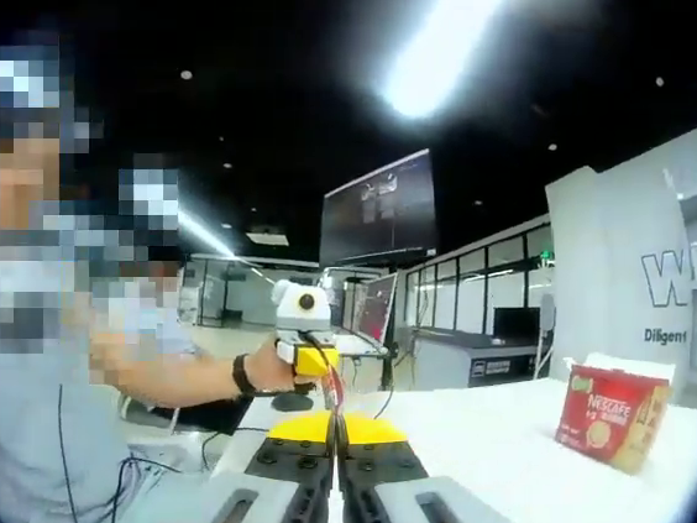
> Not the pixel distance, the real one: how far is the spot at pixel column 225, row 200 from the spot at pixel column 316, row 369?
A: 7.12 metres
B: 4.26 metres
B
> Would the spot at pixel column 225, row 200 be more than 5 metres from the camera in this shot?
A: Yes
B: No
B
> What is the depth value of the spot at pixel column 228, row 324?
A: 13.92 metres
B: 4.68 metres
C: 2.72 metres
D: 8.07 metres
B
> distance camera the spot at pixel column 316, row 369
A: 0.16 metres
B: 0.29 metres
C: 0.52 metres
B
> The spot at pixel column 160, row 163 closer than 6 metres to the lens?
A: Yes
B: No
A
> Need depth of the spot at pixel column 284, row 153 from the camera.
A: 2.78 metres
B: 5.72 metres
A
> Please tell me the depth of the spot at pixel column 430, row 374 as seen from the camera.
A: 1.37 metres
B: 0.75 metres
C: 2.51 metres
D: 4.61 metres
C
